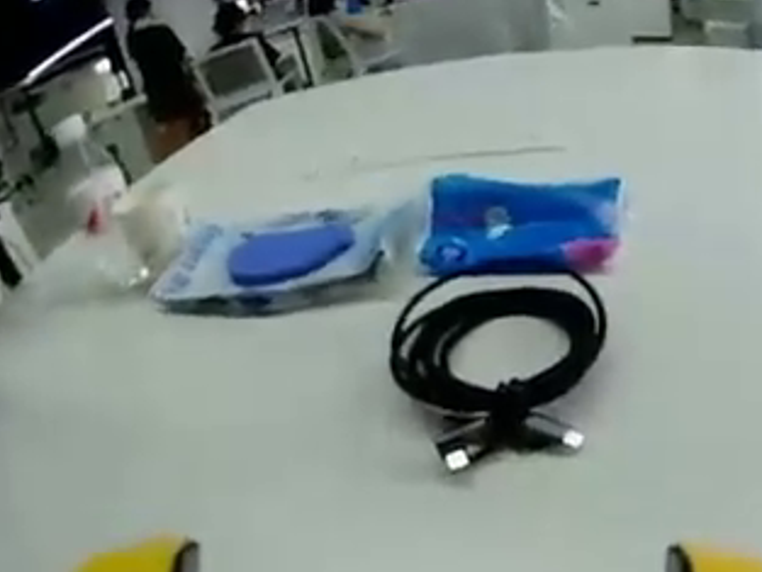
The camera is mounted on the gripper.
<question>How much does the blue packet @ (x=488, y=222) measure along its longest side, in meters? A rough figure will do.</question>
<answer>The real-world length of the blue packet @ (x=488, y=222) comes to approximately 0.13 meters.</answer>
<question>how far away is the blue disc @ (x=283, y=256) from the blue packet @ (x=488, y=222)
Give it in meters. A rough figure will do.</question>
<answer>The vector from the blue packet @ (x=488, y=222) to the blue disc @ (x=283, y=256) has a length of 0.16 meters.</answer>
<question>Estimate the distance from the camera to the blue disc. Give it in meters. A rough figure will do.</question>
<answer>The distance from the camera to the blue disc is 0.38 meters.</answer>
